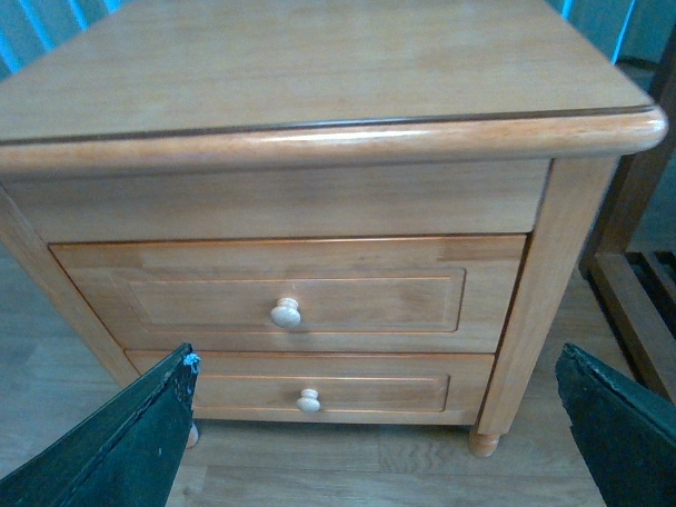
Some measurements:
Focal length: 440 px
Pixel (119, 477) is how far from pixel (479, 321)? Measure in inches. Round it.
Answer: The direct distance between pixel (479, 321) and pixel (119, 477) works out to 14in.
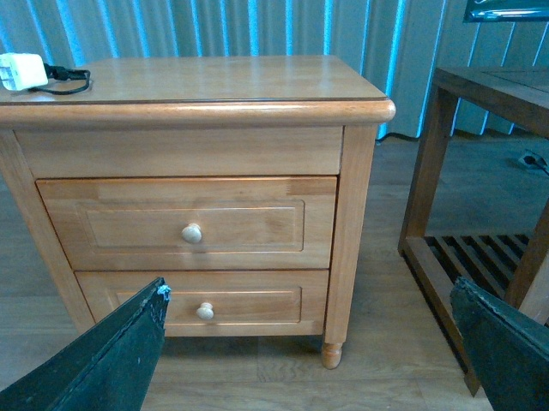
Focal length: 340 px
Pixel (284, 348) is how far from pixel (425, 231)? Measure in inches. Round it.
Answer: The direct distance between pixel (425, 231) and pixel (284, 348) works out to 20in.
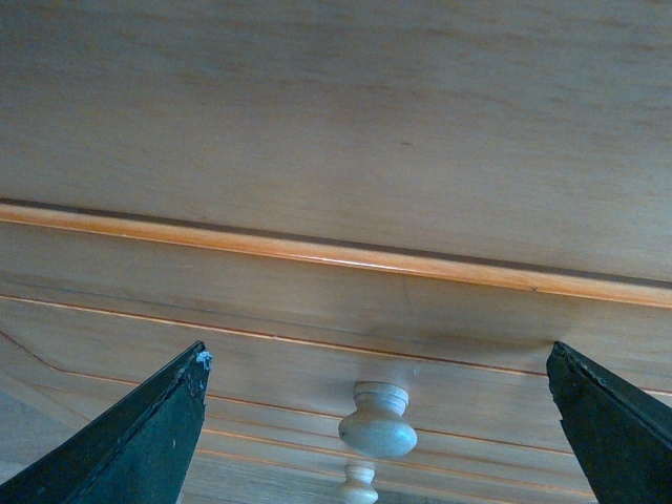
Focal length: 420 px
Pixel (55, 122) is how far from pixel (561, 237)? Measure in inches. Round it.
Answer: The direct distance between pixel (561, 237) and pixel (55, 122) works out to 3in.
